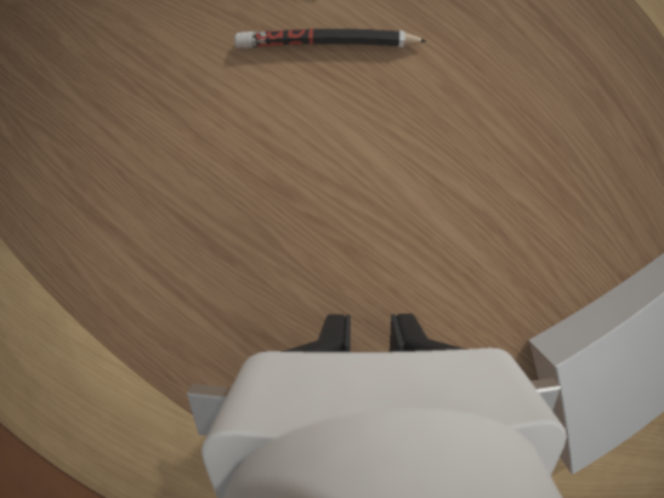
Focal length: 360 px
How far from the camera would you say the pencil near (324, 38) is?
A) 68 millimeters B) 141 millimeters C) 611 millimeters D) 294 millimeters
B

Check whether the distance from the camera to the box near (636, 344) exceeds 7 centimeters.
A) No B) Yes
B

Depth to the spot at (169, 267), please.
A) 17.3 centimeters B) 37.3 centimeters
A

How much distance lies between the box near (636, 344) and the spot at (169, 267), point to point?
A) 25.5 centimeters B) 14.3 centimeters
A

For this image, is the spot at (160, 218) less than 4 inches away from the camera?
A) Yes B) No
B

